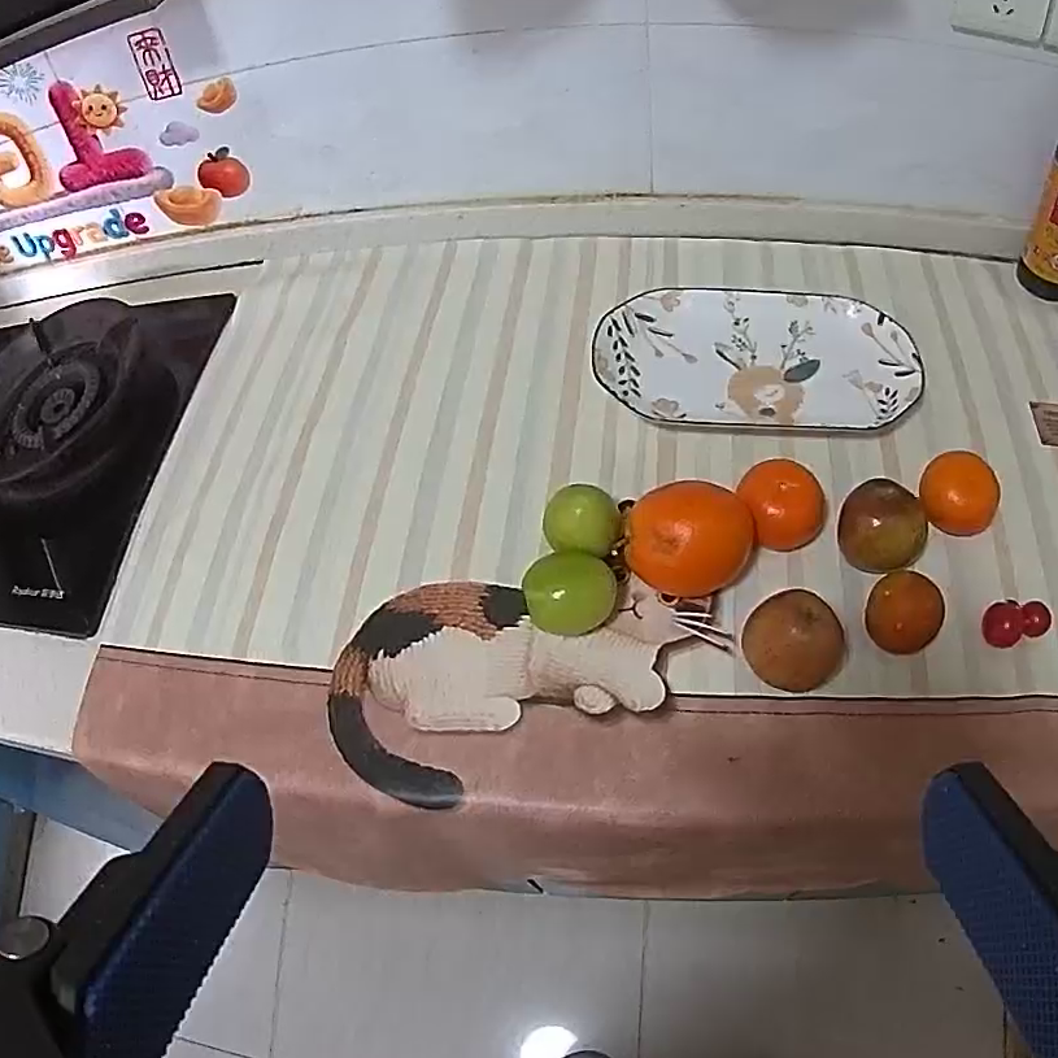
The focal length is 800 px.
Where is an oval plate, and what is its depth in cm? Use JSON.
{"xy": [684, 357], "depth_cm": 66.4}
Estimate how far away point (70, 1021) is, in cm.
5.8
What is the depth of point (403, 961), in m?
1.11
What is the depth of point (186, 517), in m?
0.62
